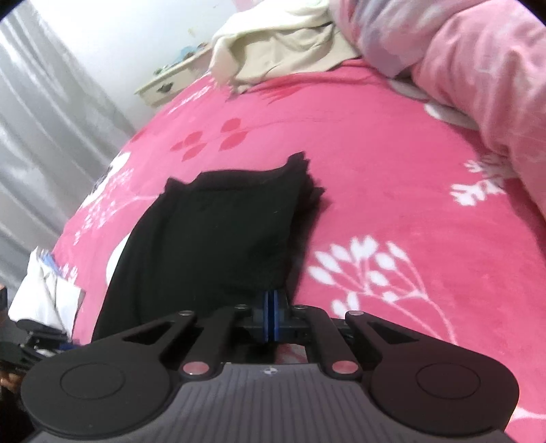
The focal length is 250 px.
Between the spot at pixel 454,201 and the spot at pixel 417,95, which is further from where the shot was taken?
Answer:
the spot at pixel 417,95
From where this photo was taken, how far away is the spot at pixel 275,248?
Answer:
~177 millimetres
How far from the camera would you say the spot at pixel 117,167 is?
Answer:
~565 millimetres
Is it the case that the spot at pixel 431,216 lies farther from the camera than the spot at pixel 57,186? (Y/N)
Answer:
N
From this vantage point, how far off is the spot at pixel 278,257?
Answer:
~175 millimetres
